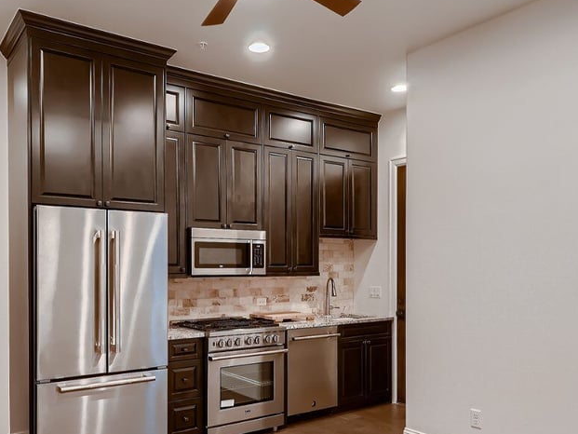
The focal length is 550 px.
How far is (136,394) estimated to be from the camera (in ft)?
11.6

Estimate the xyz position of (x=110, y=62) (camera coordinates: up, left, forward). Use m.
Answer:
(1.02, 1.20, 3.72)

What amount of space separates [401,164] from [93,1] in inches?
132

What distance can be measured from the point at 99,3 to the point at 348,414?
12.6 feet

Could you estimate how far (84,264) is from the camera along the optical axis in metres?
3.39

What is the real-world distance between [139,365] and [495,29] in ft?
10.3

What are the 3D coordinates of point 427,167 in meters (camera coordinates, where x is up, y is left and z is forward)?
(0.33, -0.96, 3.90)

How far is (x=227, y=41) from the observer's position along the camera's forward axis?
387cm

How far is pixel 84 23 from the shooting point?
11.6ft

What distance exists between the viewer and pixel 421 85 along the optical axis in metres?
4.00

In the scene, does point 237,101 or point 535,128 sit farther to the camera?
point 237,101

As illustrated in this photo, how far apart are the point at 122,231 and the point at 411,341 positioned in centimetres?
216

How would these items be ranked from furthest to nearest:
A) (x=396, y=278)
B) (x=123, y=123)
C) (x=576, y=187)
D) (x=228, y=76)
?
(x=396, y=278)
(x=228, y=76)
(x=123, y=123)
(x=576, y=187)

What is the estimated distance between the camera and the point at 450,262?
370cm

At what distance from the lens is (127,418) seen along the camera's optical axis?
11.4 ft

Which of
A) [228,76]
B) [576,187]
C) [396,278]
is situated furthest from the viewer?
[396,278]

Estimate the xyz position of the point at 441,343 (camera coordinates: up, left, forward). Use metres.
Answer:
(-0.87, -1.03, 3.70)

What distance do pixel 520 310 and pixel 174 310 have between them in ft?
8.95

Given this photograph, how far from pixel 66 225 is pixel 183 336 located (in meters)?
1.18

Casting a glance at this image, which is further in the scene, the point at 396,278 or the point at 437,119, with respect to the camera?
the point at 396,278

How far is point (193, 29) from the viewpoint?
3676 mm

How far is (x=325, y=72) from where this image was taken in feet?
14.7

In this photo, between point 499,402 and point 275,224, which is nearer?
point 499,402
